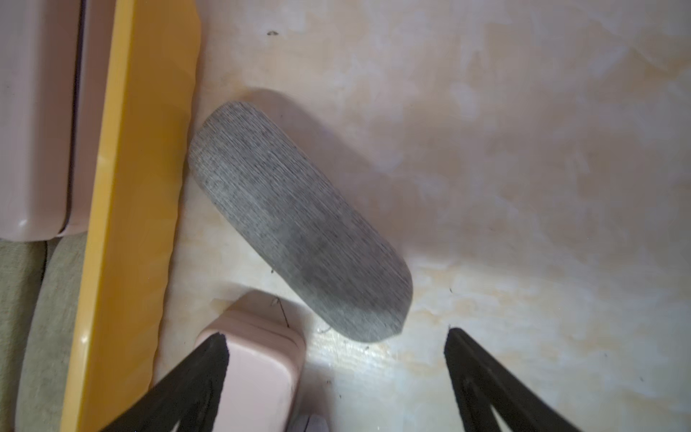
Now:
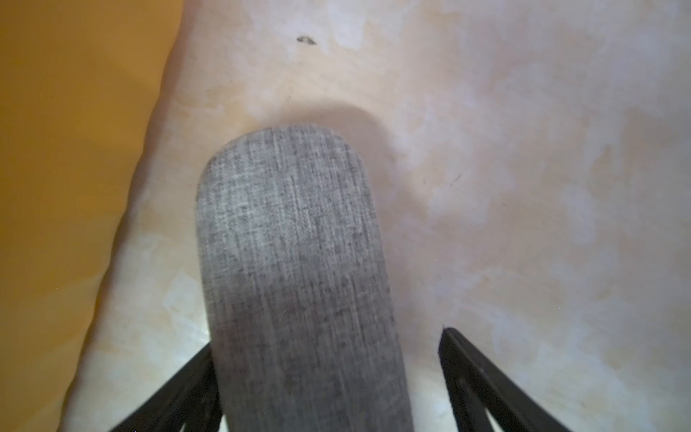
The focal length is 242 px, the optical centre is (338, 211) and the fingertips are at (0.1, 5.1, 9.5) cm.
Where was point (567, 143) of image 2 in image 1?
[448, 56]
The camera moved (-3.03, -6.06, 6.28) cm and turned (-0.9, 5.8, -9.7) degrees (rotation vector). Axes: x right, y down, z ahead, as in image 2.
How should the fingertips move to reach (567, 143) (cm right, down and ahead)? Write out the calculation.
In image 1: (448, 56)
Lens distortion: small
Corrected for the turn = (448, 56) rotated by (0.9, -5.8, 9.7) degrees = (444, 76)
Shift in x = 444 - 567 = -123 px
Pixels from centre = 444 - 338 = 106 px
Depth = (focal length × move right - pixels from centre × move ahead) / shift = (242 × (-3.03) - 106 × 6.28) / (-123) = (-733.26 - 665.68) / (-123) = -1398.94 / (-123) = 11.4 cm
Right of the camera ≈ 10.8 cm
Down from the camera ≈ -3.0 cm
From the fingertips = (right, down, depth) - fingertips = (10.8, -3.0, 11.4) - (0.1, 5.1, 9.5) = (10.7, -8.1, 1.9) cm
Between the fingers? no
